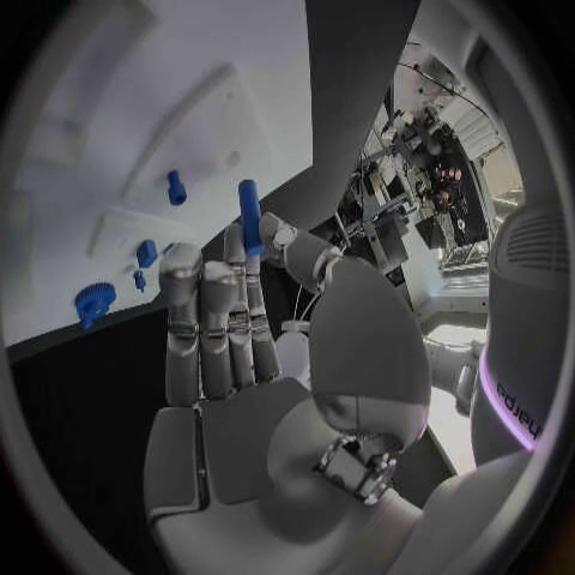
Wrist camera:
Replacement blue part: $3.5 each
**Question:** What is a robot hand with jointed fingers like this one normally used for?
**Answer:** It is used for gripping and handling objects.

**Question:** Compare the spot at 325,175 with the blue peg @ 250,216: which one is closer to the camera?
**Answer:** blue peg @ 250,216

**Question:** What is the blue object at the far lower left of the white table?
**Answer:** A blue toothed gear

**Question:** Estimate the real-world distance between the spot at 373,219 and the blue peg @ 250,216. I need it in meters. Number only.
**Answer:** 1.260

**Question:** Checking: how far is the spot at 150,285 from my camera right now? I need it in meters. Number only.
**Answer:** 0.233

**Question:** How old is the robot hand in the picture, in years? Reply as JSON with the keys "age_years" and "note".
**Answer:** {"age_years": null, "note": "The photo doesn't show how old the robot hand is."}

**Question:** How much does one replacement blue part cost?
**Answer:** $3.5

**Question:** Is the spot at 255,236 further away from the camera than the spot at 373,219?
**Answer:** No.

